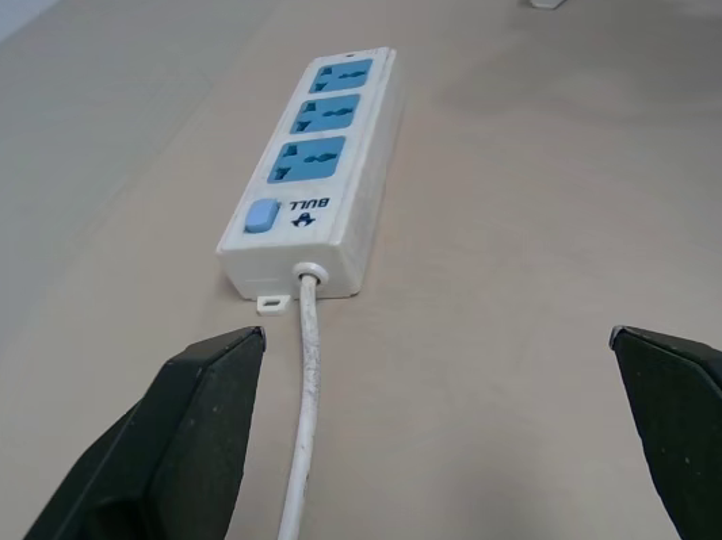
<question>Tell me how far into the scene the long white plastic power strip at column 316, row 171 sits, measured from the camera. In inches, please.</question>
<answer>It's roughly 9.6 in from the lens.</answer>
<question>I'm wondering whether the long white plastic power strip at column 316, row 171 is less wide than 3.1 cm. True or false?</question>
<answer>False</answer>
